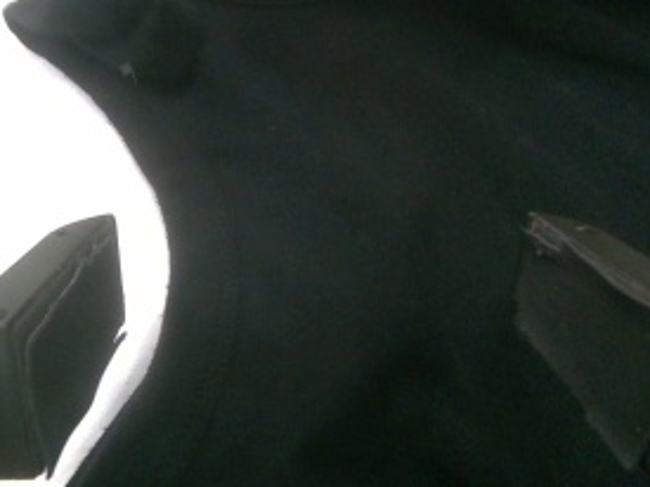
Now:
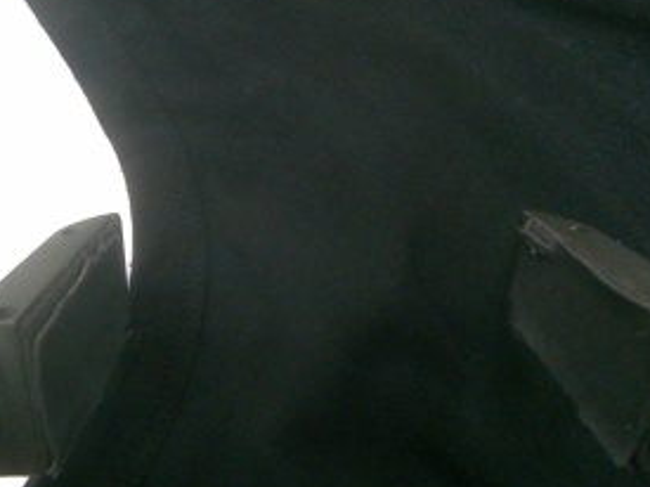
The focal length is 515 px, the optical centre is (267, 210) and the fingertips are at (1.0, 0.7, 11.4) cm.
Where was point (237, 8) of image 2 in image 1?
[258, 51]
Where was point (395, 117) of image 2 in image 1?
[406, 150]
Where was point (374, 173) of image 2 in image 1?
[386, 203]
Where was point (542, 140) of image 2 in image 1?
[545, 174]
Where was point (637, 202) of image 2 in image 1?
[635, 237]
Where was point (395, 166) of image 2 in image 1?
[406, 196]
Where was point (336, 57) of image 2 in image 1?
[350, 94]
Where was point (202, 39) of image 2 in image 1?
[225, 74]
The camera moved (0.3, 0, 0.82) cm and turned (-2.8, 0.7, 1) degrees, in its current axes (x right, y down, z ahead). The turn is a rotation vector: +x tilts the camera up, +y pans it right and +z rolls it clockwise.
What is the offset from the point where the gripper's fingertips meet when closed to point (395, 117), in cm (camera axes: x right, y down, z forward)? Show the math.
In image 1: (406, 150)
Lens distortion: small
With the camera's turn undone = (406, 150) rotated by (2.8, -0.7, -1) degrees = (399, 122)
Disparity in y = 122 − 117 = 5 px, too small to triangulate
Estimated depth ≈ 14.0 cm
Right of the camera = (x − centre x) × depth / focal length = (395 − 267) × 14.0 / 515 = 3.5 cm
Down from the camera = (y − centre y) × depth / focal length = (117 − 210) × 14.0 / 515 = -2.5 cm
From the fingertips = (right, down, depth) − fingertips = (3.5, -2.5, 14.0) − (1.0, 0.7, 11.4) = (2.5, -3.2, 2.6) cm
If I closed now, would that point be between the fingertips? no
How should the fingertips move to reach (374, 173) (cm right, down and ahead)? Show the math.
In image 1: (386, 203)
Lens distortion: small
With the camera's turn undone = (386, 203) rotated by (2.8, -0.7, -1) degrees = (379, 176)
Disparity in x = 379 − 374 = 5 px, too small to triangulate
Estimated depth ≈ 12.9 cm
Right of the camera = (x − centre x) × depth / focal length = (374 − 267) × 12.9 / 515 = 2.7 cm
Down from the camera = (y − centre y) × depth / focal length = (173 − 210) × 12.9 / 515 = -0.9 cm
From the fingertips = (right, down, depth) − fingertips = (2.7, -0.9, 12.9) − (1.0, 0.7, 11.4) = (1.7, -1.6, 1.5) cm
If I closed now, would that point be between the fingertips? no
